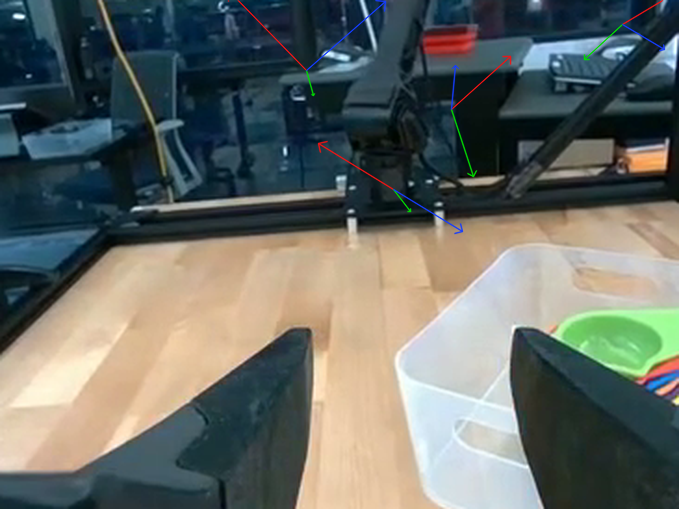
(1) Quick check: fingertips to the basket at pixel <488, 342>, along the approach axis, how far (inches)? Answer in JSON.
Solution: {"result_in": 11}
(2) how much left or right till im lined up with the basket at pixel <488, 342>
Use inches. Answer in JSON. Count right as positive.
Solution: {"right_in": 3}
